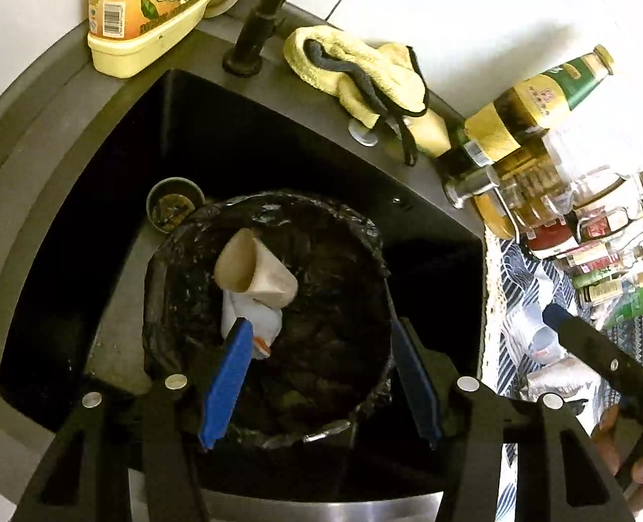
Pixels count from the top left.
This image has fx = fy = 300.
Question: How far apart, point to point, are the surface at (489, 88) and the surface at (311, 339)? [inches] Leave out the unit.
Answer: 15.4

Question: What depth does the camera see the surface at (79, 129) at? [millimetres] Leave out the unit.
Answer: 157

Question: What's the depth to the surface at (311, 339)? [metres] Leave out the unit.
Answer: 0.366

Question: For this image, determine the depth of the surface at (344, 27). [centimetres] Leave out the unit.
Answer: 27.1

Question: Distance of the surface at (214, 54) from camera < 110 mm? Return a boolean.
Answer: false

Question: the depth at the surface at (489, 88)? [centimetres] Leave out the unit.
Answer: 29.2

